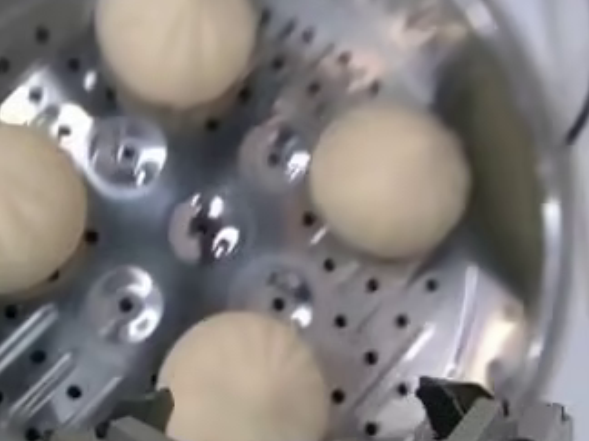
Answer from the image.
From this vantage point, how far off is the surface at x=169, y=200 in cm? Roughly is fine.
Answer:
28 cm
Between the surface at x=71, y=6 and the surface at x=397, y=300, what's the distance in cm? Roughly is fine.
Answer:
21 cm
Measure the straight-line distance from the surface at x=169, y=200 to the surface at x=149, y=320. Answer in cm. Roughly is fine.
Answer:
6 cm
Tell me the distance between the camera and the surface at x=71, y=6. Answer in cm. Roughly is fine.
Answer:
29 cm
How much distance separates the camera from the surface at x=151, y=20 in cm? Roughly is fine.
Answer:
25 cm
